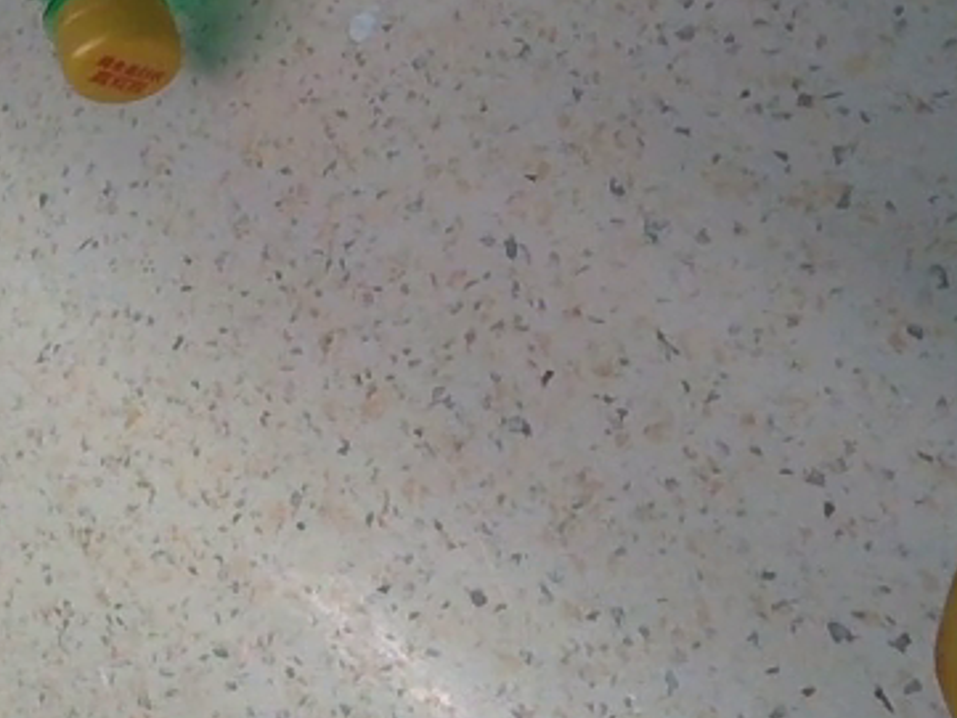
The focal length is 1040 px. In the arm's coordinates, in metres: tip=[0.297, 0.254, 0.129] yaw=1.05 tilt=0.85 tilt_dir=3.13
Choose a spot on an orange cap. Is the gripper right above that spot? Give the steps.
Orange cap: at (117, 35)
Spot straight below the gripper: (731, 559)
Error right in the picture: about -0.122 m
Error up in the picture: about 0.119 m
Picture right, in the arm's axes = (cos(yaw), sin(yaw)) = (cos(1.05), sin(1.05)) = (0.498, 0.867)
Picture up, in the arm's axes = (-sin(yaw), cos(yaw)) = (-0.867, 0.498)
Move = error right * picture right + error up * picture up = -0.122 * (0.498, 0.867) + 0.119 * (-0.867, 0.498) = (-0.164, -0.047) m
New position = tip + move = (0.297, 0.254) + (-0.164, -0.047) = (0.133, 0.207) m
Distance to move = sqrt((-0.164)^2 + (-0.047)^2) = 0.171 m
Lined up (within 0.02 m)? 0.171 >= 0.02, so no
